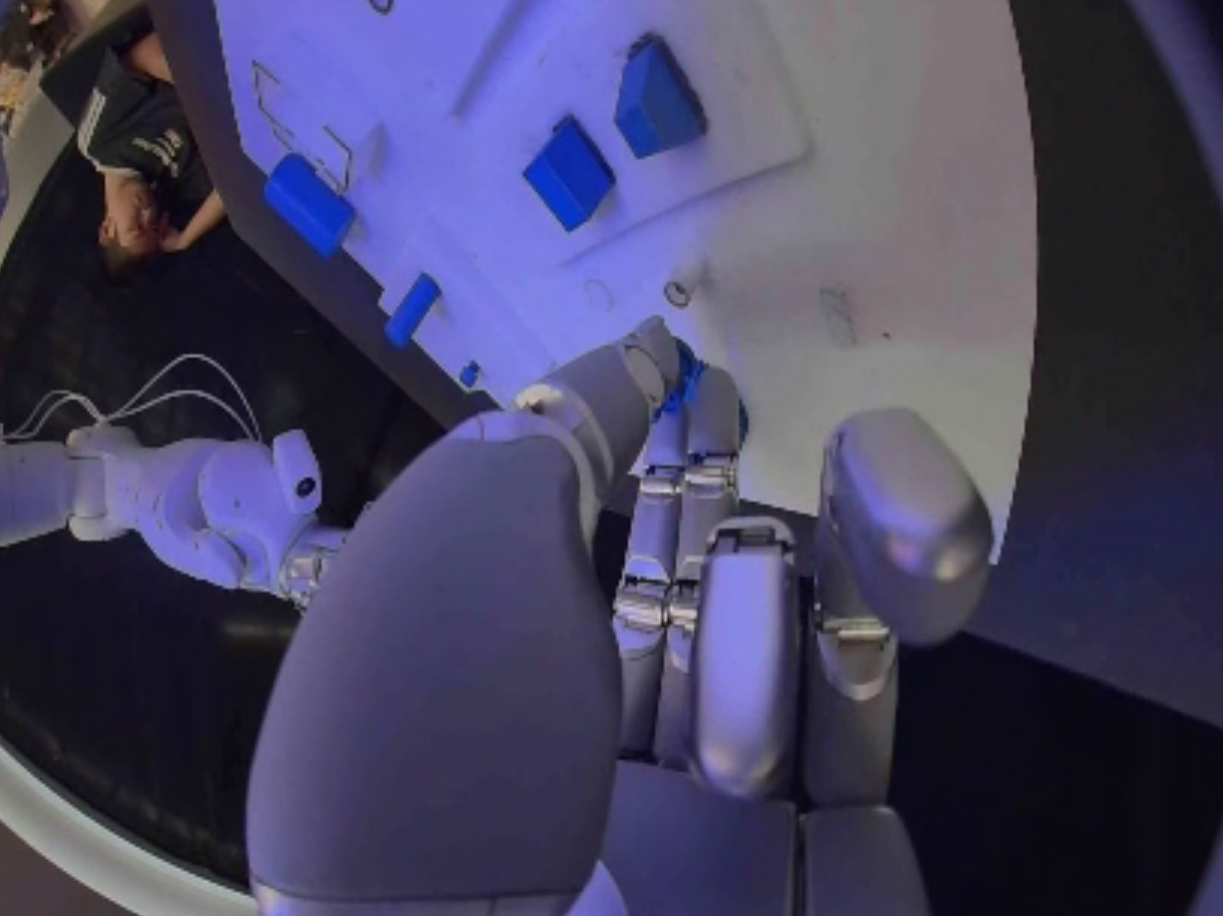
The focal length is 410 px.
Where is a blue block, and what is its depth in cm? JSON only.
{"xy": [569, 175], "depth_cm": 10.2}
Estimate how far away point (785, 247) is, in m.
0.103
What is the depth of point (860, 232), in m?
0.083
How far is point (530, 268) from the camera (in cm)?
18.6
